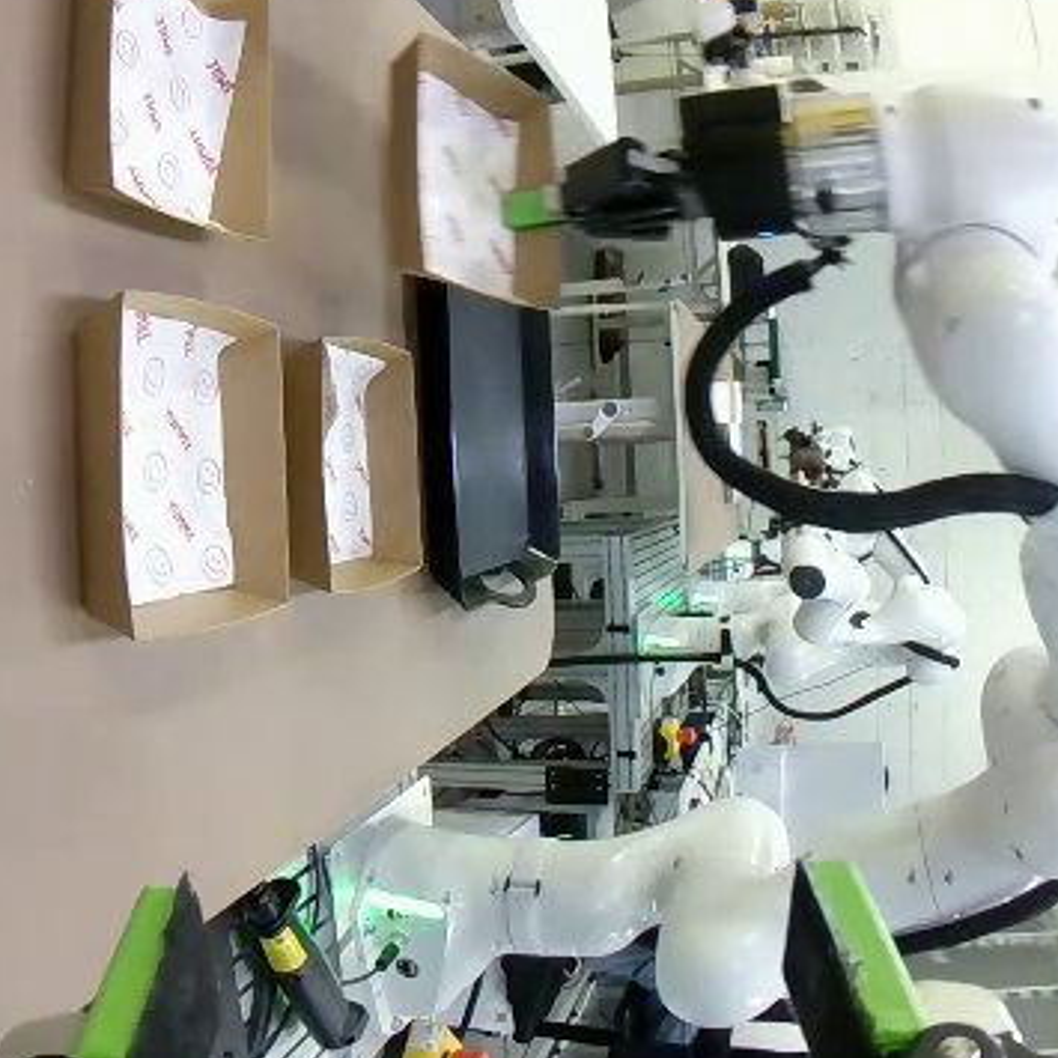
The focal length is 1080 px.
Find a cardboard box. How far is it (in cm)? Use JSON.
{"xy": [251, 362], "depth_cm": 54.2}
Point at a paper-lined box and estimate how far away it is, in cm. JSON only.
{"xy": [177, 377], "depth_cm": 49.8}
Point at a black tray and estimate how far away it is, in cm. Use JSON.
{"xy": [490, 451], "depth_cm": 92.5}
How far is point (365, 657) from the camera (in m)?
0.687
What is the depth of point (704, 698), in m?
2.988
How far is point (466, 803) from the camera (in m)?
2.493
